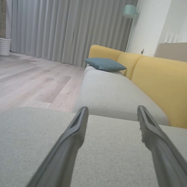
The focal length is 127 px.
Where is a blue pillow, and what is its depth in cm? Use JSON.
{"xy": [105, 64], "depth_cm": 173.4}
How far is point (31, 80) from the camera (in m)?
1.72
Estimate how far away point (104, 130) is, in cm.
40.8
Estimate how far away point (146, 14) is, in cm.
244.9
